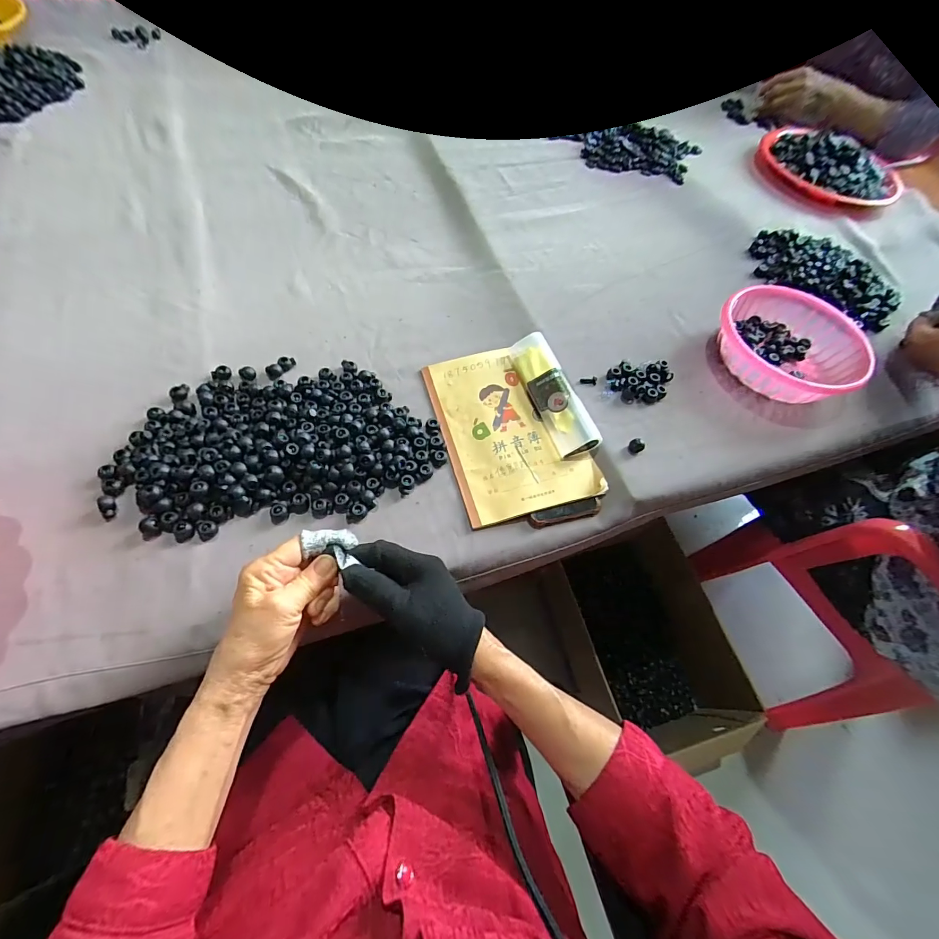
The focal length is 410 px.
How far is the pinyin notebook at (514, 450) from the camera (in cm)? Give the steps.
Endpoints: (489, 351), (541, 511)
Real size ≈ 18.2 cm
Size in the image = sqrt((541 - 489)^2 + (511 - 351)^2) = 168 px
Distance from the camera = focal length * real size / size in the image = 410 * 18.2 / 168 = 44.4 cm
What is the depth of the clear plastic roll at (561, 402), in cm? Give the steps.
Endpoints: (521, 339), (586, 452)
Real size ≈ 14.6 cm
Size in the image = sqrt((586 - 521)^2 + (452 - 339)^2) = 130 px
Distance from the camera = focal length * real size / size in the image = 410 * 14.6 / 130 = 46.0 cm
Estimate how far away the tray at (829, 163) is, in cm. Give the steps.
Endpoints: (758, 146), (902, 193)
Real size ≈ 27.4 cm
Size in the image = sqrt((902 - 758)^2 + (193 - 146)^2) = 151 px
Distance from the camera = focal length * real size / size in the image = 410 * 27.4 / 151 = 74.4 cm
